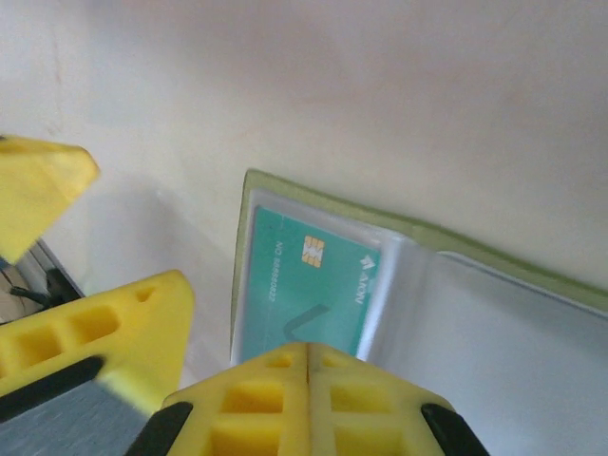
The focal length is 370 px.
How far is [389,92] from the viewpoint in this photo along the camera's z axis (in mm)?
126

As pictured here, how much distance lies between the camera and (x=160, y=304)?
10.3cm

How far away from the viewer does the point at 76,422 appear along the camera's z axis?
8.3cm

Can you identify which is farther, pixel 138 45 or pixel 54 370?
pixel 138 45

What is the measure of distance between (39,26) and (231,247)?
0.276 meters

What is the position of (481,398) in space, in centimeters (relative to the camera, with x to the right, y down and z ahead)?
(5.8, 5.5, 12.0)

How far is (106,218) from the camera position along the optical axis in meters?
0.296

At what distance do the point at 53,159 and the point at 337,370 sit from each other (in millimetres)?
159

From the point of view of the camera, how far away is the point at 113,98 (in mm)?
250

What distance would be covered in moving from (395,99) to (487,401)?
103 millimetres

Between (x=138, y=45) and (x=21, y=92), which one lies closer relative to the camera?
(x=138, y=45)

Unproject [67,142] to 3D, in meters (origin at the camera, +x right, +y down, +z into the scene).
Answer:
(-0.201, -0.073, 0.318)

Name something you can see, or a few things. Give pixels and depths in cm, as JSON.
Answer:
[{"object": "teal credit card", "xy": [306, 283], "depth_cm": 14.8}]

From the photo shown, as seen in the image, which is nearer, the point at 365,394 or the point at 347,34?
the point at 365,394

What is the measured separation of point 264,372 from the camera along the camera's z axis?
2.95 inches

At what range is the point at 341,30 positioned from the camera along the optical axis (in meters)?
0.133

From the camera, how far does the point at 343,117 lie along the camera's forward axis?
0.456ft

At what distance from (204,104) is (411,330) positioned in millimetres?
145
